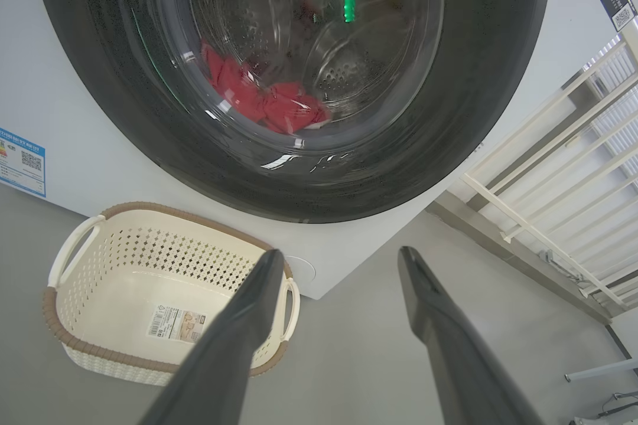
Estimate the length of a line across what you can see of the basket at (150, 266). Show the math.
Real size ≈ 23.7 cm
Endpoints: (76, 362), (192, 214)
Size in pixels = √((192 − 76)² + (362 − 214)²) = 188 px
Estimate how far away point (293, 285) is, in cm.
48.2
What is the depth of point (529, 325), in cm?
140.5
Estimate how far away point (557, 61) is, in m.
0.34
